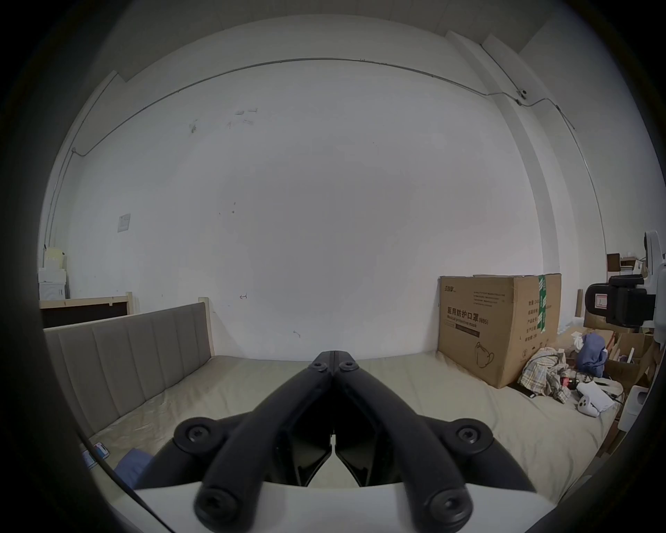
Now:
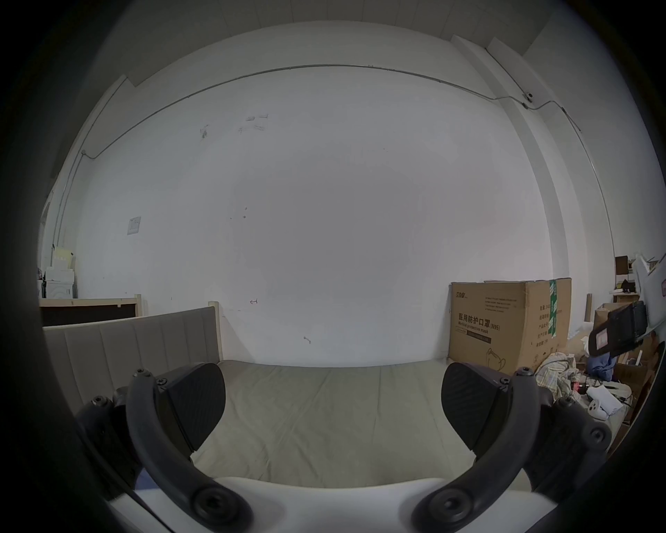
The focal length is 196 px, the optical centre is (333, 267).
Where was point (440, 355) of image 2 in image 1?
[429, 348]
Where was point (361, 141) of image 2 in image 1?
[351, 135]
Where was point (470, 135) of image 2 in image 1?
[461, 130]
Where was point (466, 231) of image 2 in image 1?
[455, 226]
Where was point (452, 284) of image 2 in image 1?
[440, 278]
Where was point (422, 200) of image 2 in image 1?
[411, 194]
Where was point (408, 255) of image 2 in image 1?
[396, 249]
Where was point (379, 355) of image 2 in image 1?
[369, 348]
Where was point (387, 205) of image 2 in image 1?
[376, 199]
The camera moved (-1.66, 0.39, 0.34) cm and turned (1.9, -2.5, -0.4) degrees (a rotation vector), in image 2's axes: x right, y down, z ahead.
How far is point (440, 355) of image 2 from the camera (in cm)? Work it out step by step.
Same point in image 1: (429, 348)
Lens distortion: too large to triangulate
Estimated depth ≈ 109.9 cm
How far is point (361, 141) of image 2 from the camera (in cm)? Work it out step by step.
Same point in image 1: (351, 135)
Lens distortion: too large to triangulate
Estimated depth ≈ 122.5 cm
